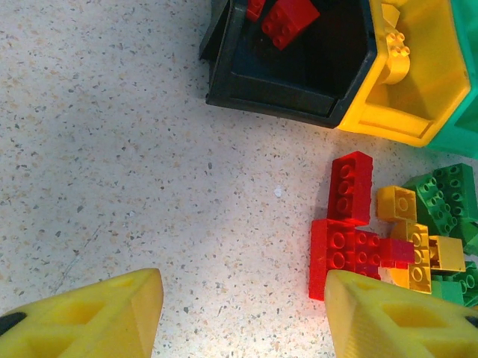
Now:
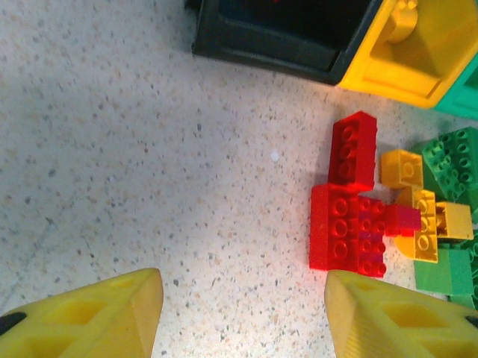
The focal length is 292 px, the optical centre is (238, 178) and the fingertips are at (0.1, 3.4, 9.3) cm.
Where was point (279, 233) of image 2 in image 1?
[281, 264]
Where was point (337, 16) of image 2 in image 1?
[336, 67]
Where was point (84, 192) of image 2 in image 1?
[107, 226]
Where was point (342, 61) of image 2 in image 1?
[340, 107]
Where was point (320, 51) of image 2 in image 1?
[319, 99]
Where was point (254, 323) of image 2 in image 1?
[257, 349]
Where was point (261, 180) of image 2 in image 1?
[265, 214]
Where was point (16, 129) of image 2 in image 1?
[51, 169]
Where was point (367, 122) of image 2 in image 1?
[363, 161]
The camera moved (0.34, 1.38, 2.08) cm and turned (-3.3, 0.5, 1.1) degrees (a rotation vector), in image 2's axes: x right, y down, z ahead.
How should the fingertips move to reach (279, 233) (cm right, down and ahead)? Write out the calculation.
Same point in image 1: (281, 264)
Lens distortion: small
With the camera's turn undone = (281, 264) rotated by (3.3, -0.5, -1.1) degrees = (279, 245)
Parallax in y = 245 - 233 = 12 px
Pixels from centre = 245 - 178 = 67 px
Depth = (focal length * move down - pixels from centre * move ahead) / parallax = (292 * 1.38 - 67 * 2.08) / 12 = (402.96 - 139.36) / 12 = 263.6 / 12 = 22.0 cm
Right of the camera = (x - centre x) * depth / focal length = (279 - 238) * 22.0 / 292 = 3.1 cm
Down from the camera = (y - centre y) * depth / focal length = (233 - 178) * 22.0 / 292 = 4.1 cm
From the fingertips = (right, down, depth) - fingertips = (3.1, 4.1, 22.0) - (0.1, 3.4, 9.3) = (3.0, 0.7, 12.7) cm
If I closed now, would that point be between the fingertips? no
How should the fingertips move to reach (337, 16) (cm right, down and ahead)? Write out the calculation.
Same point in image 1: (336, 67)
Lens distortion: small
With the camera's turn undone = (336, 67) rotated by (3.3, -0.5, -1.1) degrees = (333, 46)
Parallax in y = 46 - 16 = 30 px
Pixels from centre = 46 - 178 = -132 px
Depth = (focal length * move down - pixels from centre * move ahead) / parallax = (292 * 1.38 - (-132) * 2.08) / 30 = (402.96 - (-274.56)) / 30 = 677.52 / 30 = 22.6 cm
Right of the camera ≈ 7.8 cm
Down from the camera ≈ -12.7 cm
From the fingertips = (right, down, depth) - fingertips = (7.8, -12.7, 22.6) - (0.1, 3.4, 9.3) = (7.7, -16.1, 13.3) cm
If I closed now, would that point be between the fingertips? no
